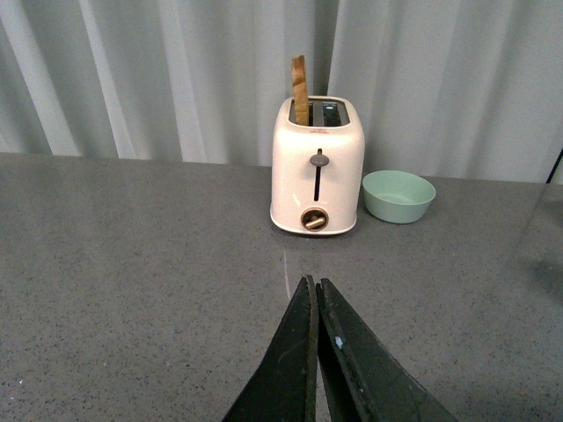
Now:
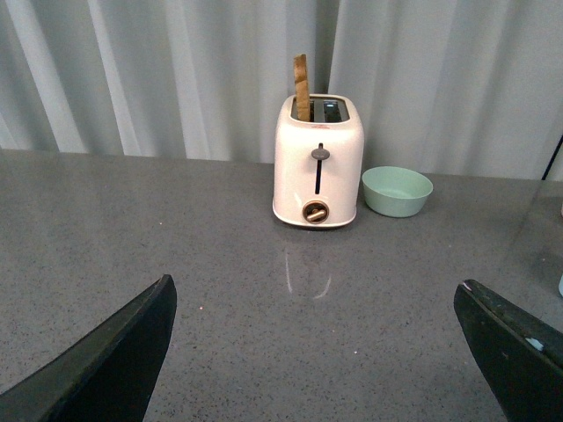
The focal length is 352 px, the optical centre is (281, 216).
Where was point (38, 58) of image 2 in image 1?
[28, 58]
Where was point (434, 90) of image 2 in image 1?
[436, 92]
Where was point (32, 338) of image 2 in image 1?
[17, 356]
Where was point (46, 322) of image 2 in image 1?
[32, 338]
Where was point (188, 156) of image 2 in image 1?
[184, 159]
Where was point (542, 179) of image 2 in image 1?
[546, 182]
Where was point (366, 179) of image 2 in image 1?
[366, 184]
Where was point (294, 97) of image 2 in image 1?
[292, 99]
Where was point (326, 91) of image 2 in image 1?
[326, 92]
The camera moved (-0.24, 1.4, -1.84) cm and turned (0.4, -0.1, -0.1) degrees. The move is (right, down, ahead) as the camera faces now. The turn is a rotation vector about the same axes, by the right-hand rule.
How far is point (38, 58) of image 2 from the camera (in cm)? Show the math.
Same point in image 1: (28, 58)
Lens distortion: small
Corrected for the turn = (28, 58) rotated by (-0.4, 0.1, 0.1) degrees = (30, 61)
Shift in x = 30 − 38 = -8 px, too small to triangulate
Estimated depth ≈ 68.6 cm
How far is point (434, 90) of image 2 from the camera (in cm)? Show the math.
Same point in image 1: (436, 92)
Lens distortion: small
Corrected for the turn = (436, 92) rotated by (-0.4, 0.1, 0.1) degrees = (437, 95)
Shift in y = 95 − 90 = 5 px, too small to triangulate
Estimated depth ≈ 64.8 cm
